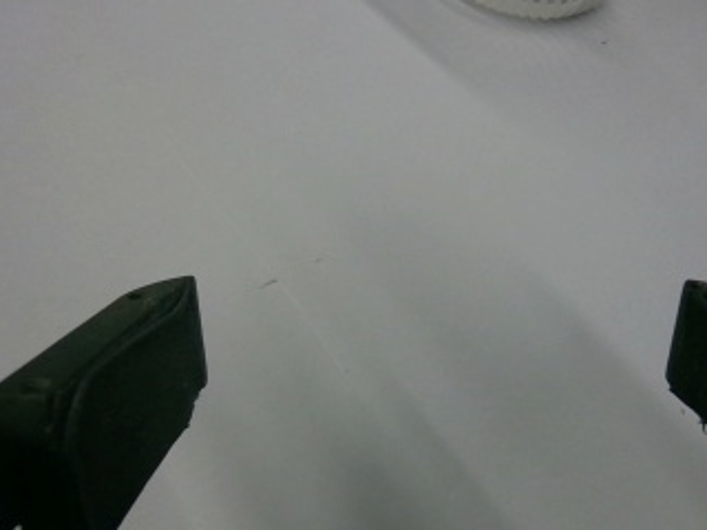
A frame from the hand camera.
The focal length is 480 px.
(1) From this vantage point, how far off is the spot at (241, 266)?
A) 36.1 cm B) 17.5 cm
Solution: B
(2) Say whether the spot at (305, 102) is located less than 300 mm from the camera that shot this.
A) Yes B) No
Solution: A
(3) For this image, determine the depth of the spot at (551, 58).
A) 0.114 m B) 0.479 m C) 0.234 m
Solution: C
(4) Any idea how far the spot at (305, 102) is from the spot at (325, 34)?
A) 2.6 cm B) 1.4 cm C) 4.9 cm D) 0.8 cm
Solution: C
